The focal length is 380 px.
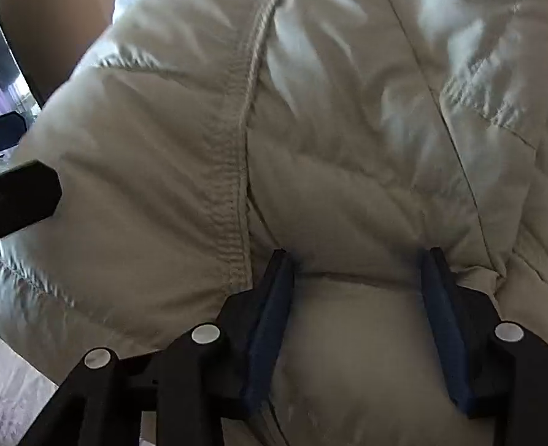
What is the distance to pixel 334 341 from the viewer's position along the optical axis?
0.344 ft

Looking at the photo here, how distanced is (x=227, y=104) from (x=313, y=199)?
0.044 meters

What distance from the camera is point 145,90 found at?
0.425 feet

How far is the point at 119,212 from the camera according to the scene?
0.119m

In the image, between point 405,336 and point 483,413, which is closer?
point 483,413

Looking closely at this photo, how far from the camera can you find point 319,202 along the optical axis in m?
0.117

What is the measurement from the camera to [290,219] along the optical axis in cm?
11.9

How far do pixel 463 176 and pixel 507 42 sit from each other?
0.170 feet

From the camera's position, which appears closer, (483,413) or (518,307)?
(483,413)

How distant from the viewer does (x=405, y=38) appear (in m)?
0.117

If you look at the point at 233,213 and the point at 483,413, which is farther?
the point at 233,213

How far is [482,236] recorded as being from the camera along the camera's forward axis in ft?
0.347

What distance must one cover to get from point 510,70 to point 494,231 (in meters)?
0.055

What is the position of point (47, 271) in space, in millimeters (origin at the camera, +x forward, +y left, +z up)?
(110, 77, -19)

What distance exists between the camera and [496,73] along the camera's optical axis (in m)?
0.102

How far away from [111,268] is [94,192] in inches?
1.02

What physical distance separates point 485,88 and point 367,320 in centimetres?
8.4

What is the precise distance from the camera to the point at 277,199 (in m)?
0.120

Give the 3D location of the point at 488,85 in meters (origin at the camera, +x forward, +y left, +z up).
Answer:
(0.103, -0.069, 0.044)

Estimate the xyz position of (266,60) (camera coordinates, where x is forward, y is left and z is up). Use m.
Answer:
(0.126, 0.004, 0.057)

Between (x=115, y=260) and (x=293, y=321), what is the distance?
0.059 m
